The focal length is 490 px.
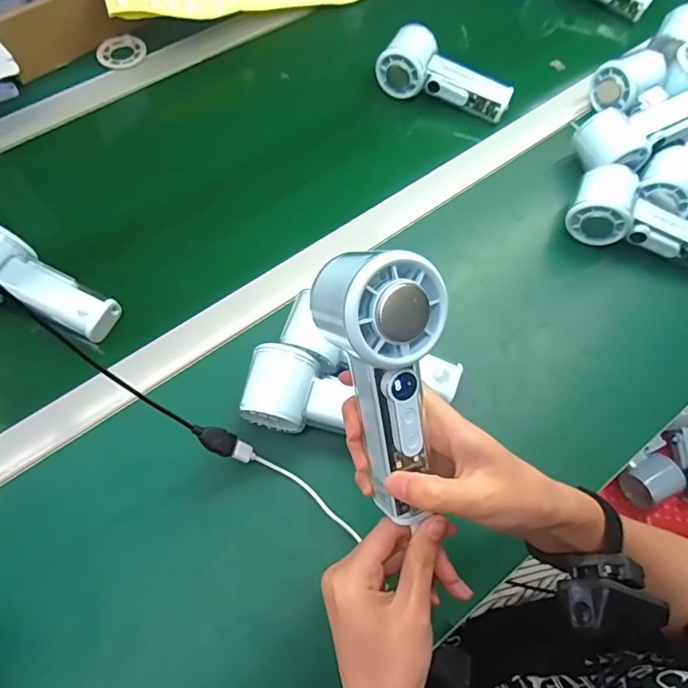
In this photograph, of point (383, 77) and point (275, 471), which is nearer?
point (275, 471)

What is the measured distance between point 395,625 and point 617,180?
1.458 feet

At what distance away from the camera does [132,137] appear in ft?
2.163

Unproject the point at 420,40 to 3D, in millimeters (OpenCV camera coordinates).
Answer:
(88, -349, 567)

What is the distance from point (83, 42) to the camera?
60.6cm

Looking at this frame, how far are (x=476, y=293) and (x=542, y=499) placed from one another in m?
0.250

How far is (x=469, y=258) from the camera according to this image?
0.505 meters

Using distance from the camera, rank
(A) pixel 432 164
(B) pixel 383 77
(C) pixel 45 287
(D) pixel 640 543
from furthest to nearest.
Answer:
(A) pixel 432 164, (B) pixel 383 77, (C) pixel 45 287, (D) pixel 640 543

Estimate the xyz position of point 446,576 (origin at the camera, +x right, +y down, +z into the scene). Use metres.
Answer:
(0.060, 0.135, 0.286)

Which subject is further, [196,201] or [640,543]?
[196,201]

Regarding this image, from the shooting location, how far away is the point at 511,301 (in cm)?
47.9

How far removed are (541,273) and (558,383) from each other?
4.46 inches

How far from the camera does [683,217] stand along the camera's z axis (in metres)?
0.492

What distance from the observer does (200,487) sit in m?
0.401

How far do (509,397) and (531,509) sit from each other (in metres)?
0.185

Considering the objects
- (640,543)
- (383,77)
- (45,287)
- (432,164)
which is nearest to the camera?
(640,543)

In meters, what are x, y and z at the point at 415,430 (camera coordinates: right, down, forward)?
(0.039, 0.047, 0.267)

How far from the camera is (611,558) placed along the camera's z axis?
0.297m

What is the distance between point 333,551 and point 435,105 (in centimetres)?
51.8

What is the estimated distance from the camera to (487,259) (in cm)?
50.0

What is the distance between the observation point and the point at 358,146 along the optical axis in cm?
63.4

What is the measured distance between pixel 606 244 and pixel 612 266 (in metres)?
0.025

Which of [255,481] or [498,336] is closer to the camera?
[255,481]
